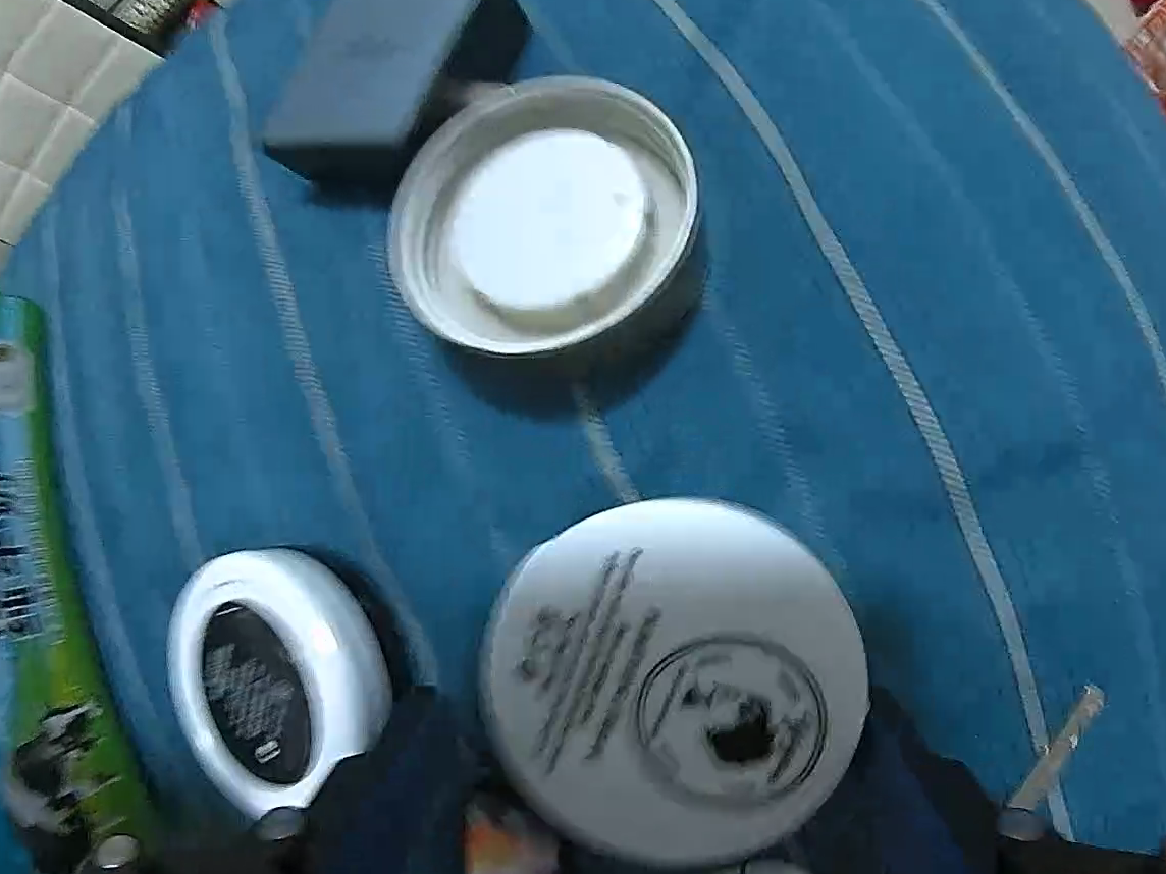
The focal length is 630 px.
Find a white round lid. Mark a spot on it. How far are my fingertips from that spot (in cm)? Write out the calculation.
Where the fingertips would meet: pixel (650, 701), depth ~ 12.9 cm
White round lid: pixel (673, 658), depth ~ 9.2 cm
Ahead = object depth - fingertip depth = 9.2 - 12.9 = -3.7 cm
Right of the fingertips ~ 0.3 cm
Down from the fingertips ~ -1.7 cm
Straight-line distance = sqrt(ahead**2 + right**2 + down**2) = sqrt((-3.7)**2 + 0.3**2 + (-1.7)**2) = 4.1 cm
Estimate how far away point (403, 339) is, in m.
0.156
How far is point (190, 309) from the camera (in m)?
0.171
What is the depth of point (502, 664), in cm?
9.5
